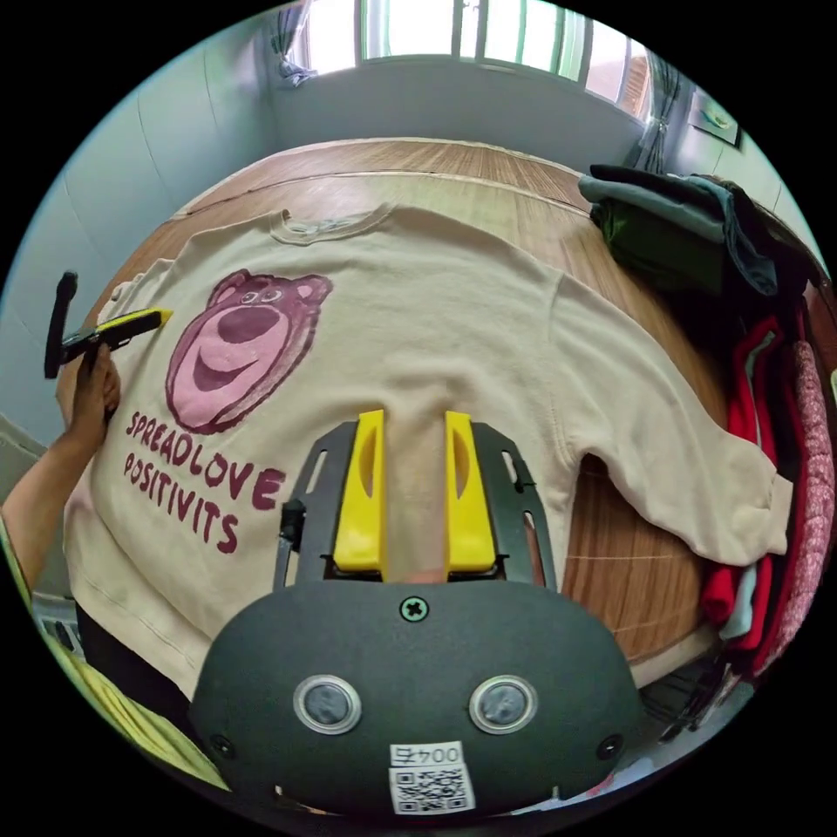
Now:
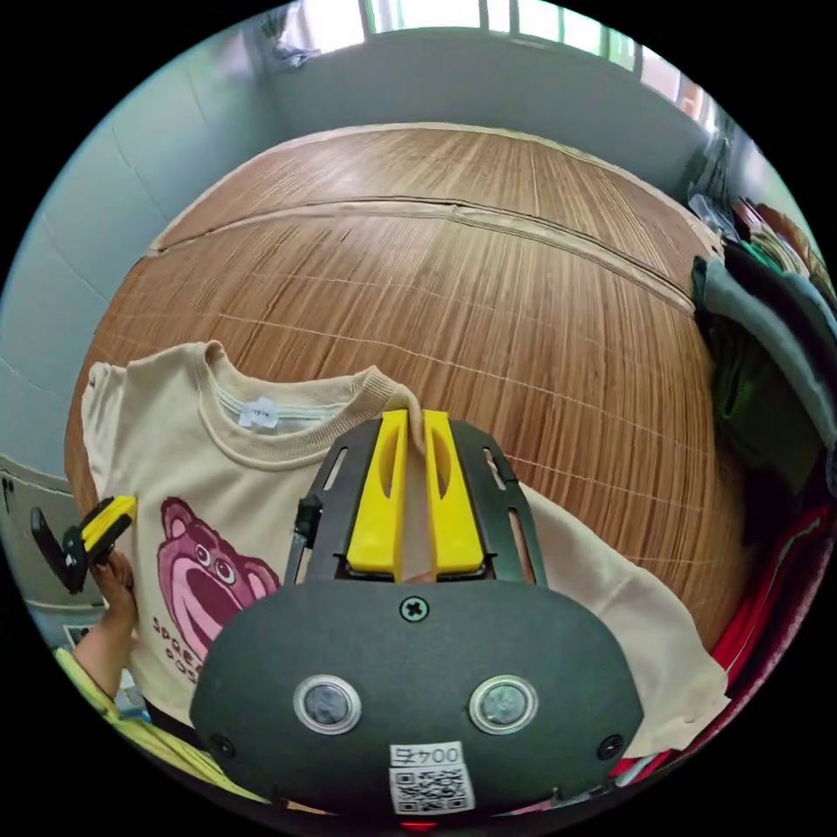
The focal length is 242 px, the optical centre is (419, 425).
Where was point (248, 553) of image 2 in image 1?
[300, 277]
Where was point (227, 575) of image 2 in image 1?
[270, 299]
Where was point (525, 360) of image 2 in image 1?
[469, 213]
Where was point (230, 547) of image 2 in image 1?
[282, 281]
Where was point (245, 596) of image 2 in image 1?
[283, 304]
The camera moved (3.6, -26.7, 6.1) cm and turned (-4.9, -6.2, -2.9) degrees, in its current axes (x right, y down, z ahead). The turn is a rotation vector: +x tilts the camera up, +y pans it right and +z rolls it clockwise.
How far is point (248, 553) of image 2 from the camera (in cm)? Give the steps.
Same point in image 1: (300, 277)
Lens distortion: too large to triangulate
Depth: about 13.9 cm
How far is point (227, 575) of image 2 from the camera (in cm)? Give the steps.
Same point in image 1: (270, 299)
Lens distortion: too large to triangulate
Depth: about 13.5 cm
